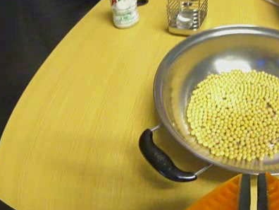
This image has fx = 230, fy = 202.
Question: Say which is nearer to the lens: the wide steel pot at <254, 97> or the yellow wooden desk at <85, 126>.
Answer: The wide steel pot, by the look of it.

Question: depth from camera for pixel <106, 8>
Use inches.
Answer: Roughly 24.5in from the viewpoint.

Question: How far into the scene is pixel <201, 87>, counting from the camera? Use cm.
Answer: I'd estimate 32.8cm.

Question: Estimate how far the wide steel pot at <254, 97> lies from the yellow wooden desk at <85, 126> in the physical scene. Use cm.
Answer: 26.9cm or so.

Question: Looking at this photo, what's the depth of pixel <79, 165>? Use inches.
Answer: 12.6in, roughly.

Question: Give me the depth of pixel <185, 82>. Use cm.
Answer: 32.6cm or so.

